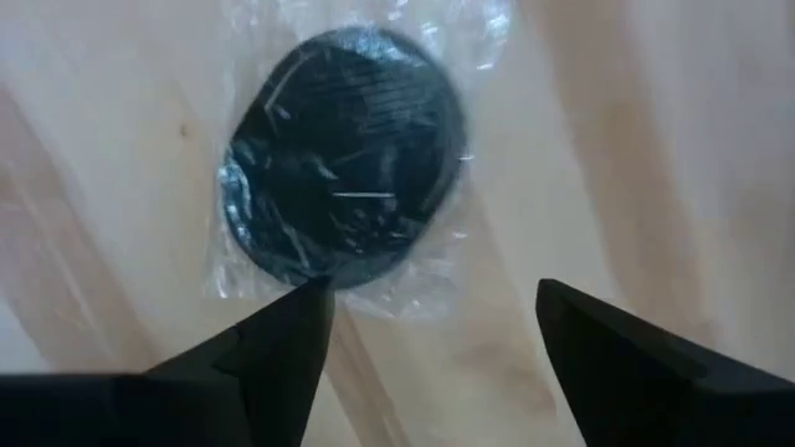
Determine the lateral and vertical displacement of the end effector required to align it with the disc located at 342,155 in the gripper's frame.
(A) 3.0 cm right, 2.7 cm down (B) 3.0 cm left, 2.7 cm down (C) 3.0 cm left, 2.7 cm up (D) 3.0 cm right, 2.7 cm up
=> (C)
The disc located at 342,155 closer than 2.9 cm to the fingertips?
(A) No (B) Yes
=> (A)
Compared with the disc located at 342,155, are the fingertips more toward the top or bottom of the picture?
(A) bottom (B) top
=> (A)
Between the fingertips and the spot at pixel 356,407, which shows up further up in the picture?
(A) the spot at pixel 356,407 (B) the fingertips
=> (B)
